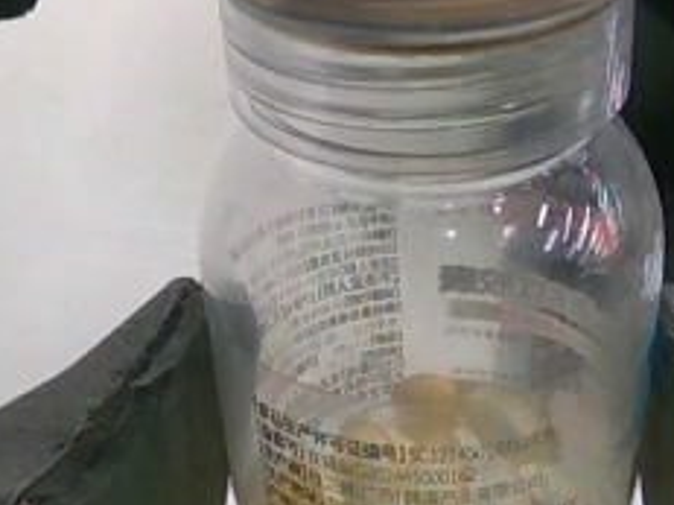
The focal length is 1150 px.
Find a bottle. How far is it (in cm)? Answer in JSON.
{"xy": [433, 232], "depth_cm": 10.3}
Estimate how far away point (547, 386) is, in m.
0.112
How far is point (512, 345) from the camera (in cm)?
10.9
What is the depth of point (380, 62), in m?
0.094
